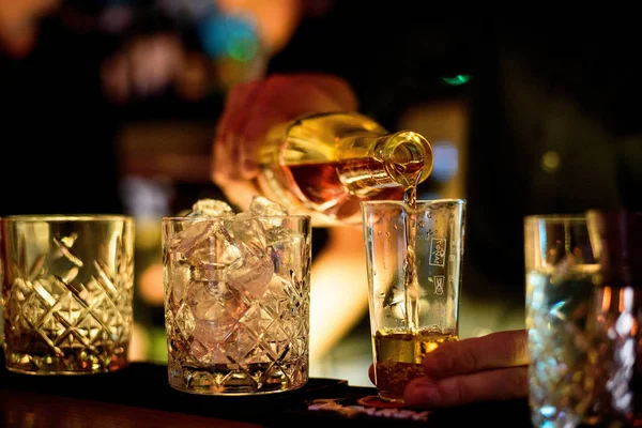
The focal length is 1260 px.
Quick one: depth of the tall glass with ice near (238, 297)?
72.3 centimetres
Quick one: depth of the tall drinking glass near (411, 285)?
71.4 centimetres
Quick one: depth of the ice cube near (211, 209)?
78.3 centimetres
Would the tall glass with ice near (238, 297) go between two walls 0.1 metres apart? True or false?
true
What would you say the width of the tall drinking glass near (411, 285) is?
5.1 centimetres
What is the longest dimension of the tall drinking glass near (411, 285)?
11.3 centimetres
